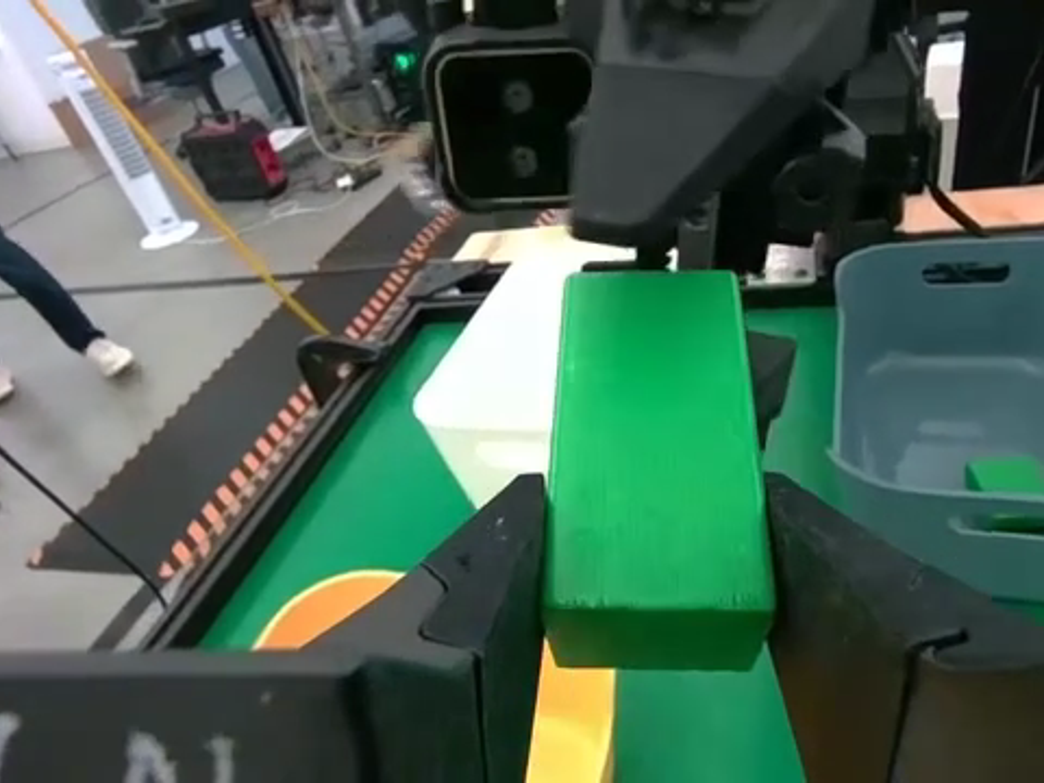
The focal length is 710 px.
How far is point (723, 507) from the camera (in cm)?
9.5
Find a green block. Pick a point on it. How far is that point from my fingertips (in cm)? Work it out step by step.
Where the fingertips would meet: pixel (645, 521), depth: about 11.0 cm
Green block: pixel (657, 562), depth: about 9.1 cm
Ahead = object depth - fingertip depth = 9.1 - 11.0 = -1.9 cm
Right of the fingertips: about 0.0 cm
Down from the fingertips: about 0.2 cm
Distance = sqrt(ahead^2 + right^2 + down^2) = sqrt((-1.9)^2 + 0.0^2 + 0.2^2) = 1.9 cm
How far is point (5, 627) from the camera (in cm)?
161.5
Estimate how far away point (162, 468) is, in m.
1.960
